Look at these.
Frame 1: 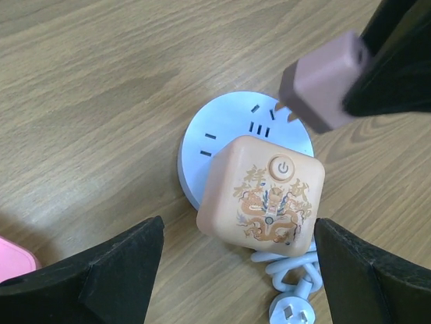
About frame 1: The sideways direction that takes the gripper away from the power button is left.
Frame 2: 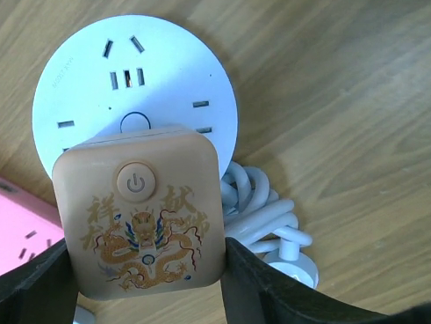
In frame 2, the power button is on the left.
